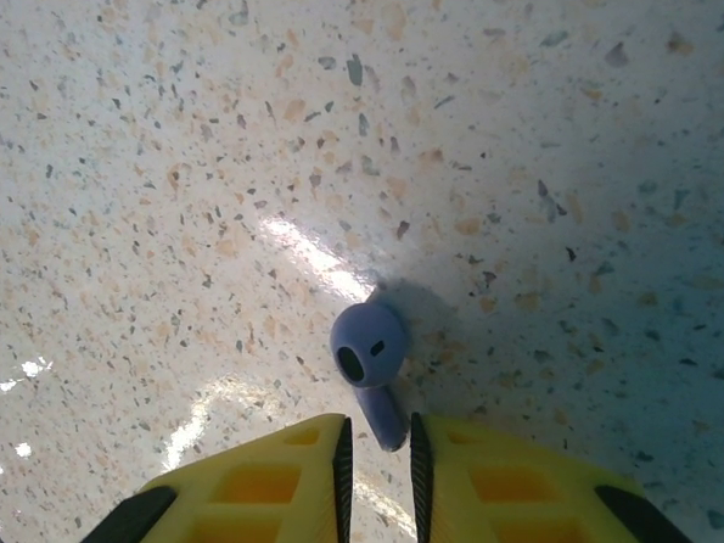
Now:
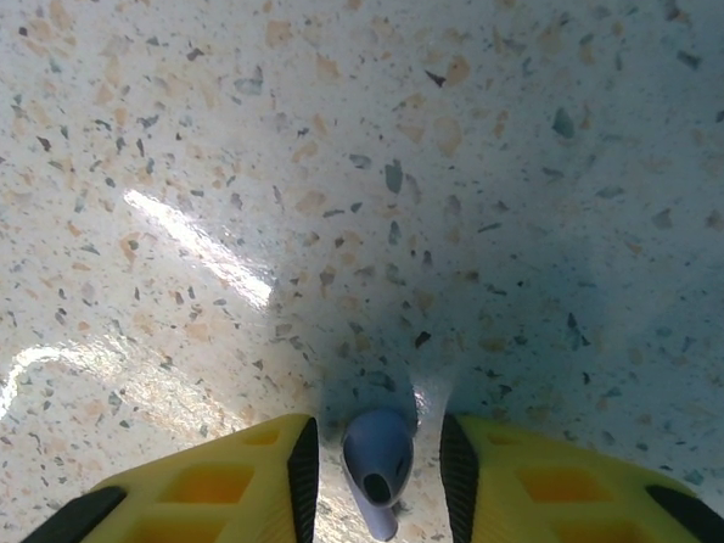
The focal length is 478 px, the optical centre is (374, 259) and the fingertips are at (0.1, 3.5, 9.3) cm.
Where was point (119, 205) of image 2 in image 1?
[166, 143]
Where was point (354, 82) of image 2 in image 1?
out of view
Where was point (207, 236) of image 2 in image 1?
[224, 158]
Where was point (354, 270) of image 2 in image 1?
[336, 168]
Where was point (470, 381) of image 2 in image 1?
[453, 271]
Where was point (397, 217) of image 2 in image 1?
[363, 108]
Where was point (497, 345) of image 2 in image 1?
[472, 226]
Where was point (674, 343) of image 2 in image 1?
[663, 200]
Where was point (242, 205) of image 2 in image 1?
[246, 124]
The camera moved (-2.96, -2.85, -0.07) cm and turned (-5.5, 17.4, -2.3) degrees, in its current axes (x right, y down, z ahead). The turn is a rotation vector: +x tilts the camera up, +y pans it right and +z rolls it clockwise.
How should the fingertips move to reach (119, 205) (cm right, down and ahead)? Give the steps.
In image 1: (166, 143)
Lens distortion: small
Corrected for the turn = (166, 143) rotated by (5.5, -17.4, 2.3) degrees = (-45, 48)
Parallax in x = -45 − 119 = -164 px
Pixels from centre = -45 − 374 = -419 px
Depth = (focal length × move right − pixels from centre × move ahead) ÷ parallax = (478 × (-2.96) − (-419) × (-0.07)) ÷ (-164) = (-1414.88 − 29.33) ÷ (-164) = -1444.21 ÷ (-164) = 8.8 cm
Right of the camera = (x − centre x) × depth ÷ focal length = (119 − 374) × 8.8 ÷ 478 = -4.7 cm
Down from the camera = (y − centre y) × depth ÷ focal length = (205 − 259) × 8.8 ÷ 478 = -1.0 cm
Offset = (right, down, depth) − fingertips = (-4.7, -1.0, 8.8) − (0.1, 3.5, 9.3) = (-4.8, -4.5, -0.5) cm
Between the fingers? no
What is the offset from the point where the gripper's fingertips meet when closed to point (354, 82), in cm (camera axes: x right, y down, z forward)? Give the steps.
In image 1: out of view, so can't triangulate
Estimated depth ≈ 7.3 cm
Right of the camera = (x − centre x) × depth ÷ focal length = (354 − 374) × 7.3 ÷ 478 = -0.3 cm
Down from the camera = (y − centre y) × depth ÷ focal length = (82 − 259) × 7.3 ÷ 478 = -2.7 cm
Offset = (right, down, depth) − fingertips = (-0.3, -2.7, 7.3) − (0.1, 3.5, 9.3) = (-0.4, -6.2, -2.0) cm
Between the fingers? no
